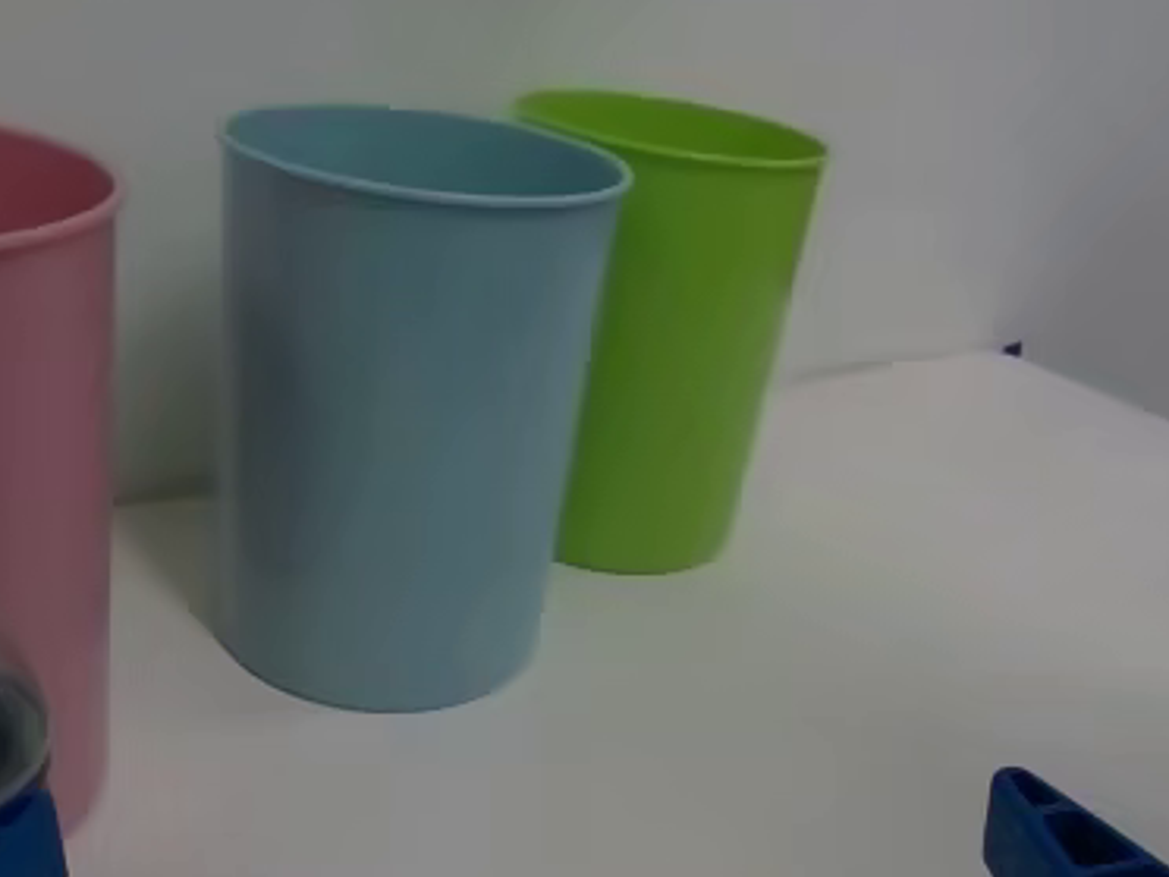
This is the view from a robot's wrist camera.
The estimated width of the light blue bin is 14.1 cm.
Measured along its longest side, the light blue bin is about 26.4 cm.
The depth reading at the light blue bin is 44.8 cm.
